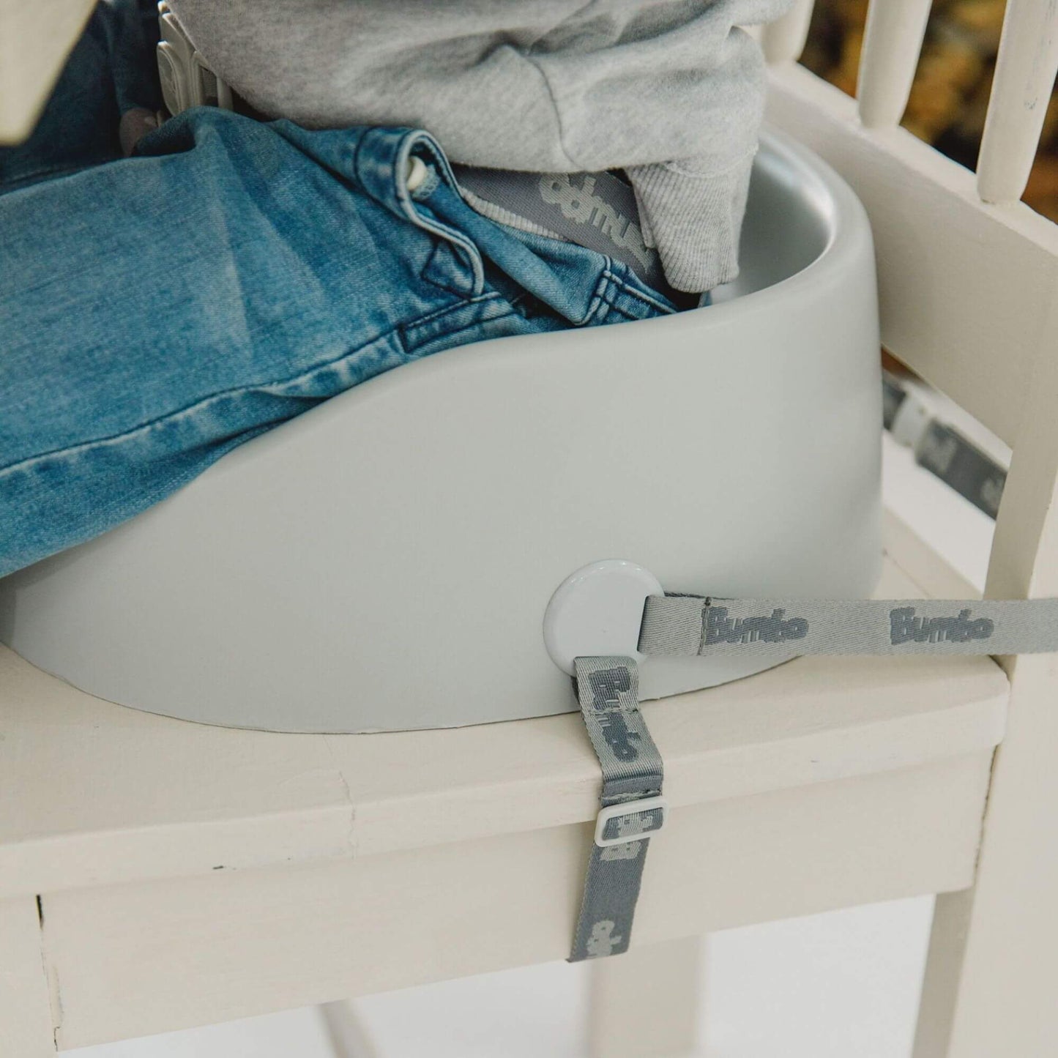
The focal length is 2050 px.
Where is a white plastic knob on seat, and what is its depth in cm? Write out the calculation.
Pixel: (598, 611)
Edges: (549, 654), (649, 570)
Apparent span = sqrt((649 - 549)^2 + (654 - 570)^2) = 131 px
Real span: about 5.5 cm
Depth = focal length * real span / apparent span = 2050 * 5.5 / 131 = 86.1 cm
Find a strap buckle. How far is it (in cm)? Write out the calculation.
Pixel: (632, 822)
Edges: (594, 837), (668, 804)
Apparent span = sqrt((668 - 594)^2 + (837 - 804)^2) = 81 px
Real span: about 3.4 cm
Depth = focal length * real span / apparent span = 2050 * 3.4 / 81 = 86.0 cm
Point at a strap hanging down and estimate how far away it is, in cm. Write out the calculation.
Pixel: (618, 803)
Edges: (611, 953), (620, 657)
Apparent span = sqrt((620 - 611)^2 + (953 - 657)^2) = 296 px
Real span: about 12.7 cm
Depth = focal length * real span / apparent span = 2050 * 12.7 / 296 = 88.0 cm
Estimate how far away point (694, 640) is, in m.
0.880
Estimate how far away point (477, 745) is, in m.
0.872
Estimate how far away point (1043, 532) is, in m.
0.895
